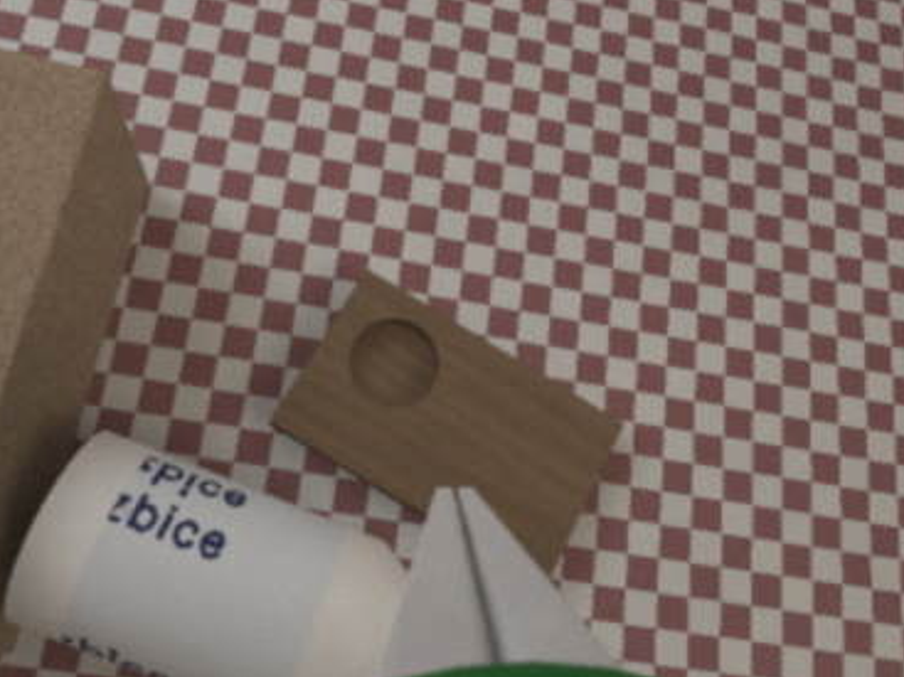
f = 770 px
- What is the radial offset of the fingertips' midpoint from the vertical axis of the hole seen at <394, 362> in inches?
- 2 in
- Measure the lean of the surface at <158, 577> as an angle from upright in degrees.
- 88°
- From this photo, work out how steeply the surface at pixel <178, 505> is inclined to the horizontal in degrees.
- 36°
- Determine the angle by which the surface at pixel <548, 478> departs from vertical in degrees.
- 90°
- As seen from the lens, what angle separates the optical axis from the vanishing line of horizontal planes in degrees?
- 72°
